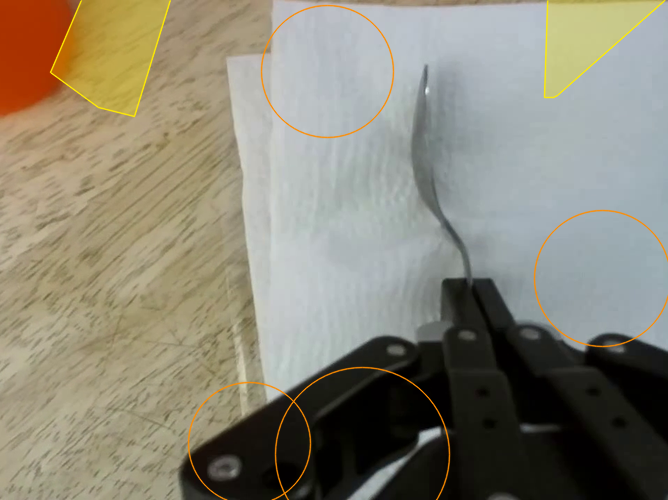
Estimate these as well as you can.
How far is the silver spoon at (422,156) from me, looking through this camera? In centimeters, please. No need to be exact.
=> 17 cm
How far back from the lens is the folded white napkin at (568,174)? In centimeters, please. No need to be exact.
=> 17 cm
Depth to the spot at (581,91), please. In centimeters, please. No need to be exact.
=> 17 cm
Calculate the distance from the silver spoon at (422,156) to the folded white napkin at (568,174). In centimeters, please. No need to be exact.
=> 5 cm
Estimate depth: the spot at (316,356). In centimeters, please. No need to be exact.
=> 17 cm
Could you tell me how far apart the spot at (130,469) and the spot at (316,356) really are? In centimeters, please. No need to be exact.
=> 8 cm
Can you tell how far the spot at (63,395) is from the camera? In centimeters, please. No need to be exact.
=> 19 cm
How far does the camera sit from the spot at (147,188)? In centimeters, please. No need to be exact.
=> 19 cm
